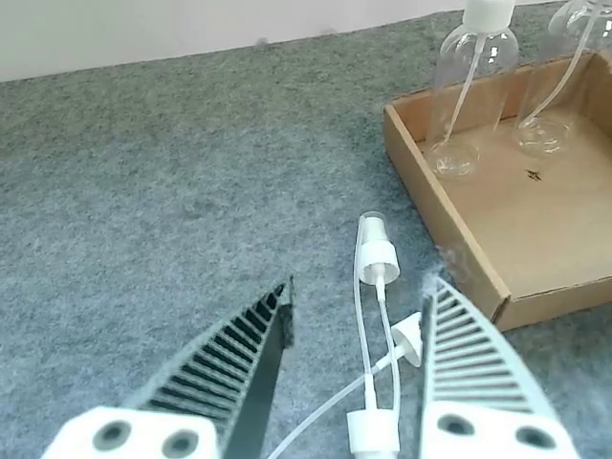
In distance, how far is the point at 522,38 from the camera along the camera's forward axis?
372 millimetres

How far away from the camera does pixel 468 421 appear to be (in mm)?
75

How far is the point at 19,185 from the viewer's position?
341 millimetres

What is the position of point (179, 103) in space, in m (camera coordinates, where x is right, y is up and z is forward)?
(-0.110, 0.110, 0.378)

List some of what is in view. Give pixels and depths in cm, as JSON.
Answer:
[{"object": "box", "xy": [449, 205], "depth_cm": 22.7}]

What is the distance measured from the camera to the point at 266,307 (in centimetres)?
11.6

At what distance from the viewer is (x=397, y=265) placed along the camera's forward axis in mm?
242

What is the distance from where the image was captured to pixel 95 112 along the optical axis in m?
0.39

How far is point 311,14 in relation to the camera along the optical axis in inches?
15.80

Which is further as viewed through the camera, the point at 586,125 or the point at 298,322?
the point at 586,125

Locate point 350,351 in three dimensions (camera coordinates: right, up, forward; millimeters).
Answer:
(24, -65, 230)

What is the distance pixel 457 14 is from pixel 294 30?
152 millimetres

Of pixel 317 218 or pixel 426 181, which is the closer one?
pixel 426 181

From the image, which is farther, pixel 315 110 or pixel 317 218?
pixel 315 110

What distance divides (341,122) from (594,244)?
0.19m

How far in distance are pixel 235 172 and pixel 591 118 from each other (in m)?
0.26

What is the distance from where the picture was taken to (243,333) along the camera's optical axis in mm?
107

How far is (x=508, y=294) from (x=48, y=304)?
0.26 m
